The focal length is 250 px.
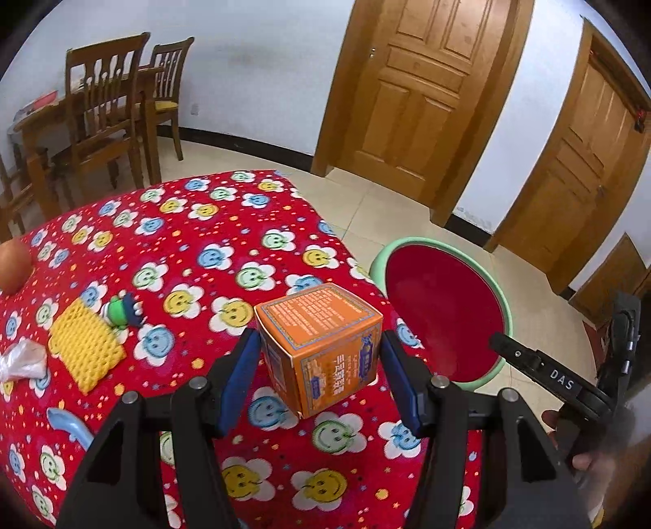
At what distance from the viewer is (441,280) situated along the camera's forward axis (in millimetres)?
412

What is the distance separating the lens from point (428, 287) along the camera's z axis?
0.429 metres

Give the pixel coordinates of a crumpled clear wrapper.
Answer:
(22, 362)

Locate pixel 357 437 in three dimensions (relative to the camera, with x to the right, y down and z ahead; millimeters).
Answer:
(25, 121, 149)

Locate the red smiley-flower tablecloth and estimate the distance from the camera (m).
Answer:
[195, 244], 0.246 m

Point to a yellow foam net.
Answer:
[84, 346]

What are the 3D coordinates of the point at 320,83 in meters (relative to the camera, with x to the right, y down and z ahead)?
(-0.015, -1.124, 1.209)

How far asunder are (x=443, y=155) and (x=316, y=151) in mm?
861

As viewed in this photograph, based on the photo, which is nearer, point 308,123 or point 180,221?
point 180,221

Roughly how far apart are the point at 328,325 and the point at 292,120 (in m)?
1.685

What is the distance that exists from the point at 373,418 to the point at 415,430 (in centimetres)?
12.0

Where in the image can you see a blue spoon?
(68, 425)

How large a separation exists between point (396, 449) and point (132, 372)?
0.690 feet

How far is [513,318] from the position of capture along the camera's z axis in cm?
110.1

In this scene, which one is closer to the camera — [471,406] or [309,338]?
[471,406]

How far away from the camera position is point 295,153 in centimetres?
158.3

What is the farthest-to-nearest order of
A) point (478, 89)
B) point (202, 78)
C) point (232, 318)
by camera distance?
1. point (202, 78)
2. point (478, 89)
3. point (232, 318)

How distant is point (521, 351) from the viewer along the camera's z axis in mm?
156

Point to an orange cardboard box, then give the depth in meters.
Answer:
[321,346], 0.091 meters

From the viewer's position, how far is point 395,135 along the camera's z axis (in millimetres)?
1476

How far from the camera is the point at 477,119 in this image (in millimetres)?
1106

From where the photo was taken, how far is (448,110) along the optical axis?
47.91 inches
